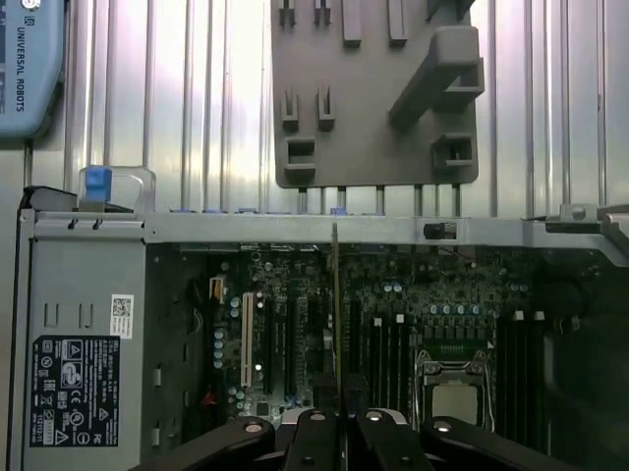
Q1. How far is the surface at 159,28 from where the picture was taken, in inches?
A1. ~15.7 in

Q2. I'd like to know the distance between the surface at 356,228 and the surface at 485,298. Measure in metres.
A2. ~0.219 m

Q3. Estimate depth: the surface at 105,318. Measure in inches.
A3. ~8.8 in

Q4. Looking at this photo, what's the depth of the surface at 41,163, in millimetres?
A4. ~387 mm

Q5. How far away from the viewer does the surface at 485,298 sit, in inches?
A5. ~14.9 in

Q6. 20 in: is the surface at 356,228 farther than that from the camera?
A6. No

